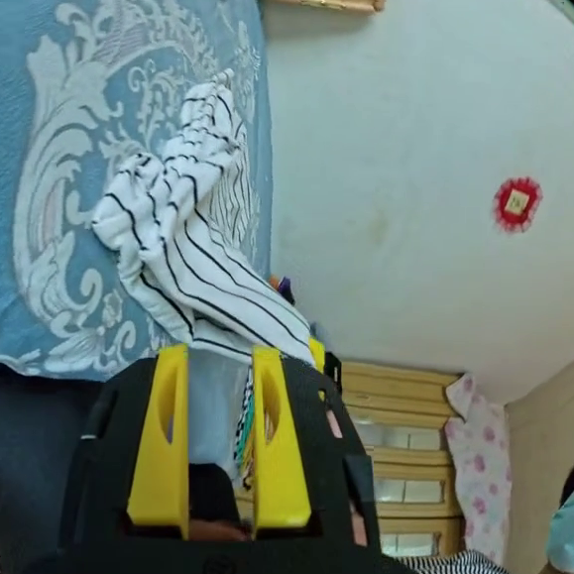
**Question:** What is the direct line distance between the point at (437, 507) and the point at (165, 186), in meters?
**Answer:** I'd say 2.977 m.

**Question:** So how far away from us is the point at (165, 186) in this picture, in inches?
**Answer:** It's about 8.8 in away.

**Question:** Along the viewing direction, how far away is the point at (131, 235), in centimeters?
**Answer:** It's about 18.8 cm away.

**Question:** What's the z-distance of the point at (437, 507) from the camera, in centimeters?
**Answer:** It's about 184.7 cm away.

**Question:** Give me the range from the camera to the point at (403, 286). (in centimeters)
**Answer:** 196.0 cm, roughly.

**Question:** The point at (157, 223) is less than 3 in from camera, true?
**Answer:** No.

